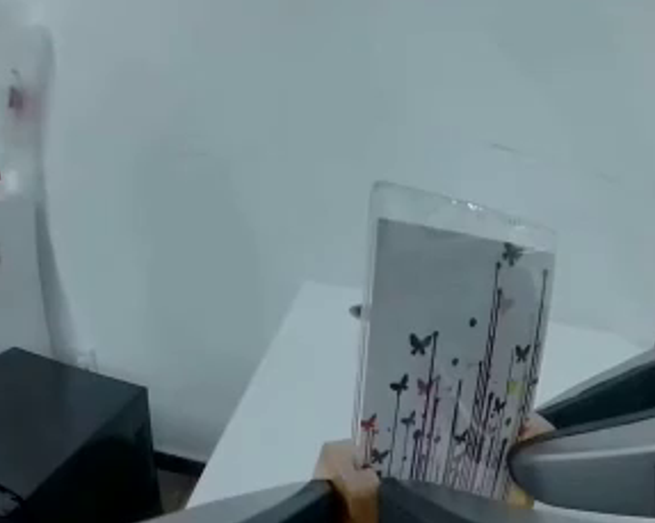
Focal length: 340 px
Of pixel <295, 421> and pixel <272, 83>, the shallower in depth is pixel <295, 421>.
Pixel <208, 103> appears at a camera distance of 72.8 cm.
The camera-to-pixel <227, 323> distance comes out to 83.5 cm.
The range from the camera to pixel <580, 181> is 68.7 cm.
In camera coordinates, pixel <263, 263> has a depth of 79.6 cm.
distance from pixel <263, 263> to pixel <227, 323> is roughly 18.4 cm
